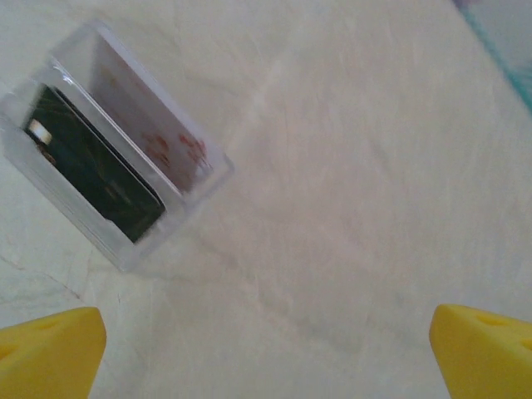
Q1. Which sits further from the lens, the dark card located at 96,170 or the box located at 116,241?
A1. It would be the box.

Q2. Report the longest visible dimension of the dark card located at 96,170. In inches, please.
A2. About 3.5 in.

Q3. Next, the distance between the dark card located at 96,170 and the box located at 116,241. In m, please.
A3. It's about 0.057 m.

